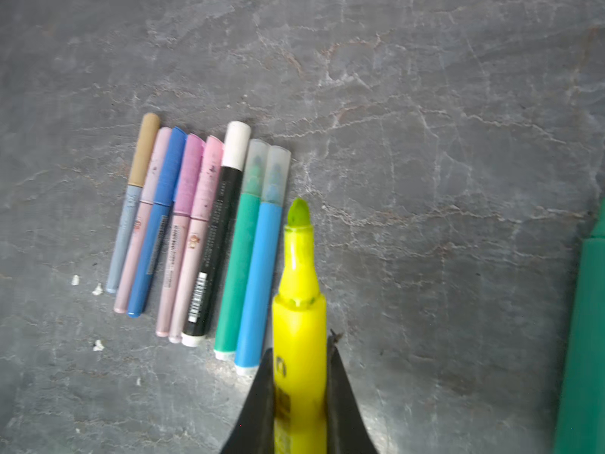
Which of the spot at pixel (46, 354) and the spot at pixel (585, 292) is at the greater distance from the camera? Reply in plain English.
In this photo, of the spot at pixel (46, 354) and the spot at pixel (585, 292), the more distant one is the spot at pixel (46, 354).
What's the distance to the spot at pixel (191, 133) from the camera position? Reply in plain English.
The distance between the lens and the spot at pixel (191, 133) is 20.6 centimeters.
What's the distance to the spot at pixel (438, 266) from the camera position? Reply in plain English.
The camera is separated from the spot at pixel (438, 266) by 14.0 centimeters.
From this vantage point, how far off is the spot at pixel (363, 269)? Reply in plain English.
Measured from the camera, the spot at pixel (363, 269) is 15.2 centimeters away.
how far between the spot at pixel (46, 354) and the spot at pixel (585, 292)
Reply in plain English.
The direct distance between the spot at pixel (46, 354) and the spot at pixel (585, 292) works out to 36.8 centimeters.
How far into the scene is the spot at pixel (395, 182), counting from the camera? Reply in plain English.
The spot at pixel (395, 182) lies at roughly 15.3 centimeters from the camera.
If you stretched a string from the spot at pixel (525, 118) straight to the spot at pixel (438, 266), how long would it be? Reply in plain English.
The distance from the spot at pixel (525, 118) to the spot at pixel (438, 266) is 8.7 centimeters.
